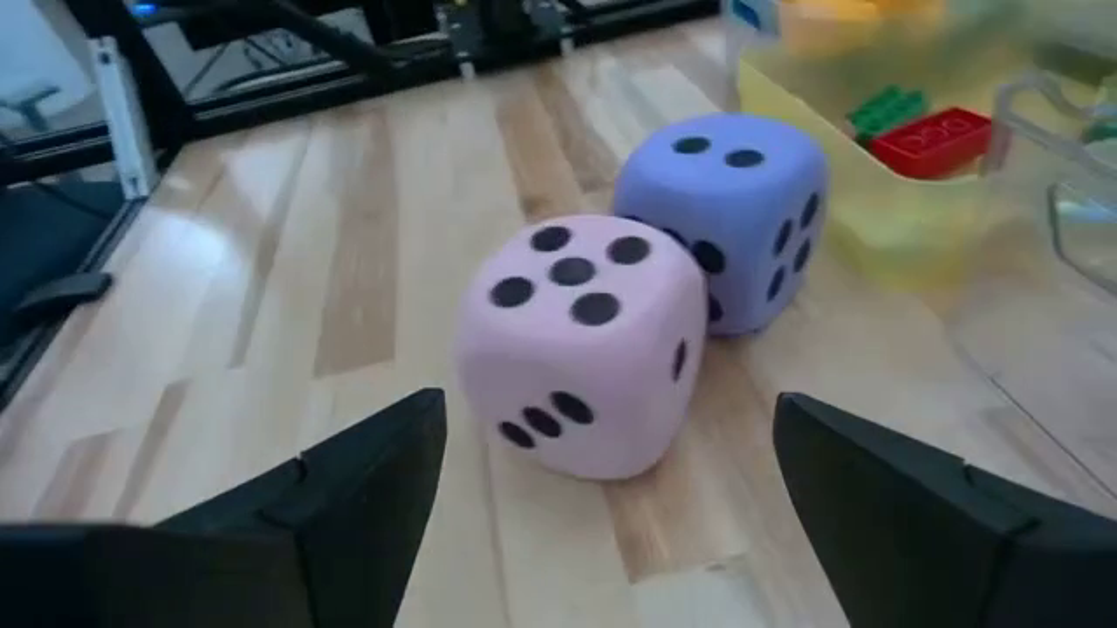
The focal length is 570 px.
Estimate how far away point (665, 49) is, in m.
0.571
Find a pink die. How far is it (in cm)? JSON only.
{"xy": [583, 313], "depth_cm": 19.4}
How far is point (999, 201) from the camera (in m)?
0.244
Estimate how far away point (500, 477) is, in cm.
24.3
